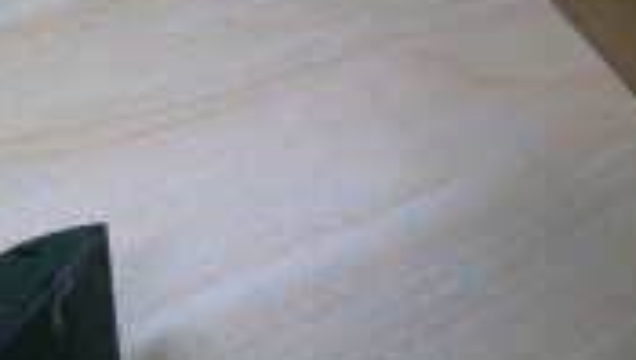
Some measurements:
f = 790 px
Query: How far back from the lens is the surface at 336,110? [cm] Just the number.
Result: 12.3
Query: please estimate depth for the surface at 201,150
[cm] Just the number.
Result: 12.0
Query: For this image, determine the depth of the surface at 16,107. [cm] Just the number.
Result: 12.7
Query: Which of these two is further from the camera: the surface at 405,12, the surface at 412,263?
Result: surface at 405,12
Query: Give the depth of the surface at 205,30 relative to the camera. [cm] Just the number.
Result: 13.3
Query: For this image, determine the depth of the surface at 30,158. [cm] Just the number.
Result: 12.1
